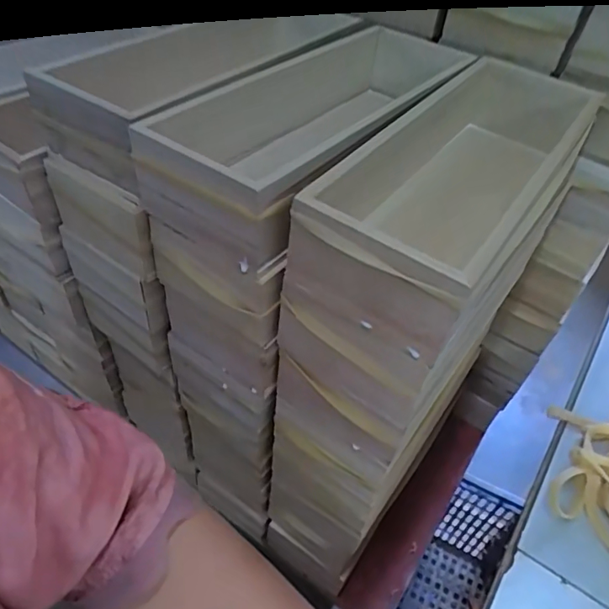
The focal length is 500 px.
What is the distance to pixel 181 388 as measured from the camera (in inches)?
19.35

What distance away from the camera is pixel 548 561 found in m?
0.399

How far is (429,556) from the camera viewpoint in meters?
1.037

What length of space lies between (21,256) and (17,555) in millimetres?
337

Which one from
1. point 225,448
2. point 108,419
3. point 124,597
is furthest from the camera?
point 225,448

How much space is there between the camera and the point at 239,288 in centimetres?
31.6

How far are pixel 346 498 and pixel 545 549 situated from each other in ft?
0.534

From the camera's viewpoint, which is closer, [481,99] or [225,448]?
[481,99]

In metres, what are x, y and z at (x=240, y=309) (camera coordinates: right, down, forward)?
(-0.040, 0.003, 0.318)

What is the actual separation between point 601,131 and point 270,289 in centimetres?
32.5

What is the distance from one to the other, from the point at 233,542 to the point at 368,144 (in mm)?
251

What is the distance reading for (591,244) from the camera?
1.606 ft

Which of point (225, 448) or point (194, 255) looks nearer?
point (194, 255)

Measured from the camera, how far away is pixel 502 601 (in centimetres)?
37.6

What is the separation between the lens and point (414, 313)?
0.249 meters

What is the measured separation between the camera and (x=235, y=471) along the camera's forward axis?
0.533m

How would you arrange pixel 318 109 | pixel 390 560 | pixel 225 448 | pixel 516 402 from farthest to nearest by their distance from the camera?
pixel 516 402
pixel 390 560
pixel 225 448
pixel 318 109

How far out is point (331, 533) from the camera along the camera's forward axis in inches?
19.21

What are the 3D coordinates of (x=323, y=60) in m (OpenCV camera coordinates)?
(0.015, -0.197, 0.406)

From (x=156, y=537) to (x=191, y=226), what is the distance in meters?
0.176

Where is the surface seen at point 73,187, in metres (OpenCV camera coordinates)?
(-0.169, -0.086, 0.369)

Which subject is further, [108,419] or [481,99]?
[481,99]

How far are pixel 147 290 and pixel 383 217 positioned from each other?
0.610ft
